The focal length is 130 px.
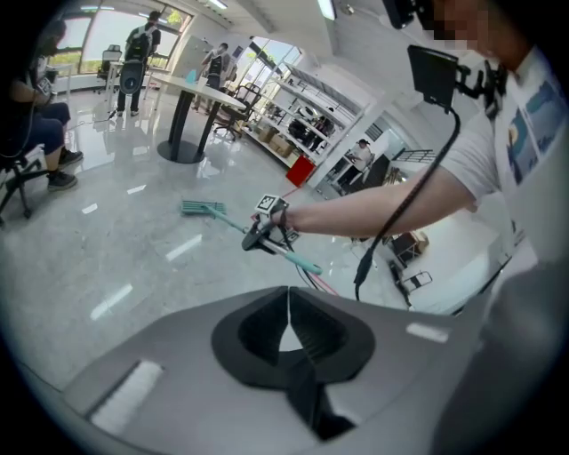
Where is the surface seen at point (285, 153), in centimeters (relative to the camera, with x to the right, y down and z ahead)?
(-0.3, -137.7, 232.8)

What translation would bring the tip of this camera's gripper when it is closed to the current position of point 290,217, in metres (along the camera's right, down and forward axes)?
(0.003, -0.078, 0.241)

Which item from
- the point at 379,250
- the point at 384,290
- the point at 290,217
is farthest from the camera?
the point at 379,250

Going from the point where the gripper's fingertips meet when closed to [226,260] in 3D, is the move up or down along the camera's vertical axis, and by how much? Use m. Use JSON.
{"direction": "down", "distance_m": 0.170}

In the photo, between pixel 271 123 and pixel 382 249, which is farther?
pixel 382 249

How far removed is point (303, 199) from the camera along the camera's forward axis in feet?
6.987

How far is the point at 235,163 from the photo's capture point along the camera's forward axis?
5.292 feet

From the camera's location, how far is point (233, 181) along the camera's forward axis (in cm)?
136.6

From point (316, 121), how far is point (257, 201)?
2.008 meters

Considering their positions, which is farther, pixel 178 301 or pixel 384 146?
pixel 384 146

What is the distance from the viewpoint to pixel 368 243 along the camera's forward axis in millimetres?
2832

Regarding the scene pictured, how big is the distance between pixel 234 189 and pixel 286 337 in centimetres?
133.8

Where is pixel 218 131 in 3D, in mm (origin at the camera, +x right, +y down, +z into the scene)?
(-1242, -1759, 2002)

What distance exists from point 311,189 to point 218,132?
208.8cm

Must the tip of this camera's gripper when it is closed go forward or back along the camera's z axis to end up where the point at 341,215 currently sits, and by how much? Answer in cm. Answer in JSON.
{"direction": "forward", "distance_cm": 16.8}

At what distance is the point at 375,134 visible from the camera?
3.950 meters

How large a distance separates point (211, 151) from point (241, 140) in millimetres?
1053

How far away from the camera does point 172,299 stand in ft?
1.642

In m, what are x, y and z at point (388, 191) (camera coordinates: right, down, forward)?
(0.205, -0.071, 0.228)

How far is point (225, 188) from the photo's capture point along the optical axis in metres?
1.227

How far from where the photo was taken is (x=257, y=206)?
1.328 ft

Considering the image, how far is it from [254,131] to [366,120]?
228.8cm

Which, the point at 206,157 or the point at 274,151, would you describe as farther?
the point at 274,151

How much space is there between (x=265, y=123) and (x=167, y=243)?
115.40 inches

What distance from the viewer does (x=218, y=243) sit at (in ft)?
2.809

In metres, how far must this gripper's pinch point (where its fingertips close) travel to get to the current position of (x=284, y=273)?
0.975

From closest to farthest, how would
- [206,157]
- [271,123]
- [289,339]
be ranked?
[289,339]
[206,157]
[271,123]
